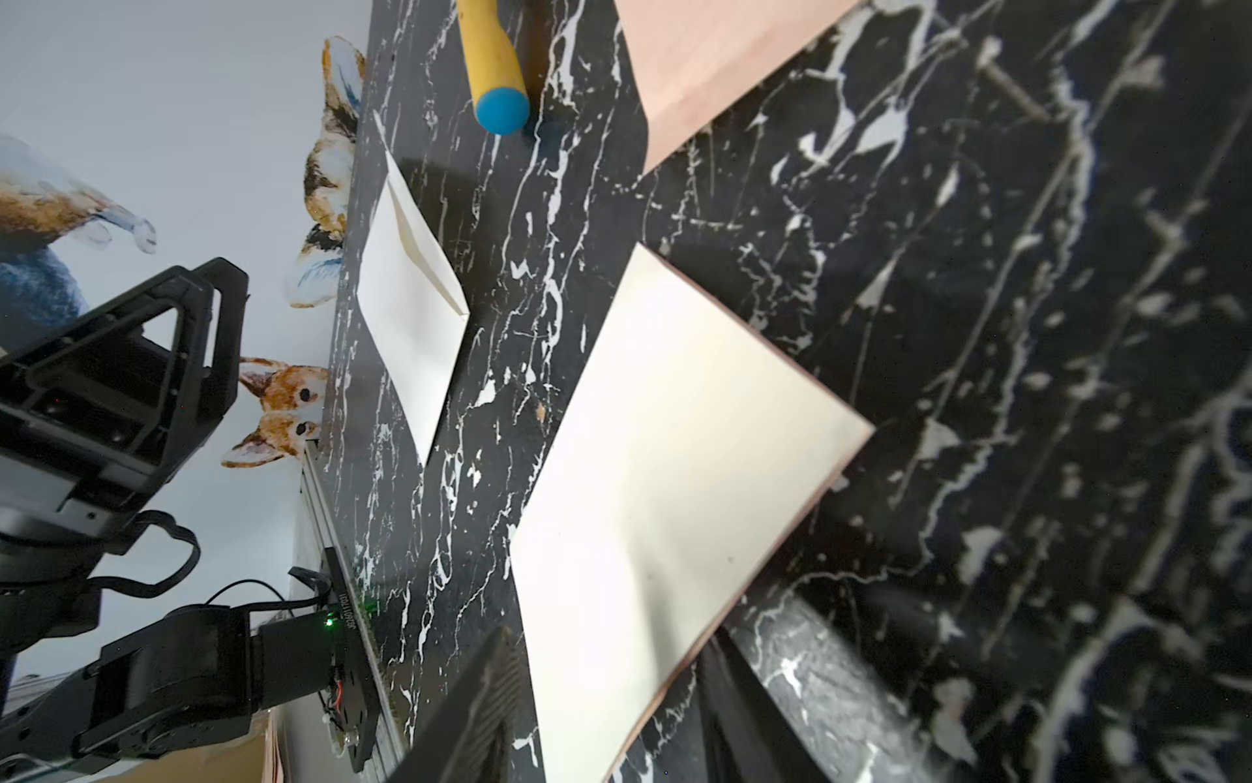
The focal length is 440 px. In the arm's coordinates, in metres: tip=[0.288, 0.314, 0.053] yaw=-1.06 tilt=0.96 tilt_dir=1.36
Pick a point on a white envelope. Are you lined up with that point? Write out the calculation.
White envelope: at (411, 295)
Going straight down, the gripper lands at: (660, 625)
Error right in the image ≈ -0.243 m
Error up in the image ≈ 0.139 m
Image right, in the arm's axes = (cos(yaw), sin(yaw)) = (cos(-1.06), sin(-1.06)) = (0.489, -0.872)
Image up, in the arm's axes = (-sin(yaw), cos(yaw)) = (0.872, 0.489)
Move = error right * image right + error up * image up = -0.243 * (0.489, -0.872) + 0.139 * (0.872, 0.489) = (0.002, 0.280) m
Target = tip + move = (0.288, 0.314) + (0.002, 0.280) = (0.290, 0.594) m
Distance to move = sqrt(0.002^2 + 0.280^2) = 0.280 m
Lined up (within 0.02 m)? 0.280 >= 0.02, so no
